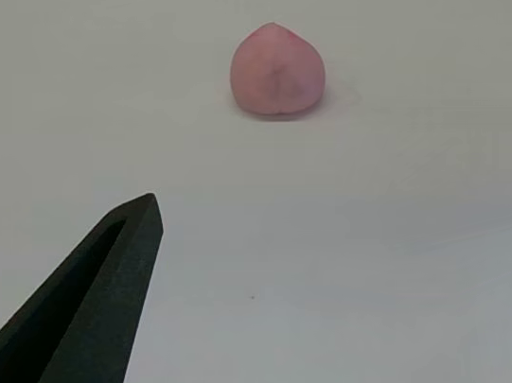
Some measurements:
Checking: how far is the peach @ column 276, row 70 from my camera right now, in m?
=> The depth is 0.396 metres.
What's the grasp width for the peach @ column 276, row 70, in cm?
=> About 6.3 centimetres across.
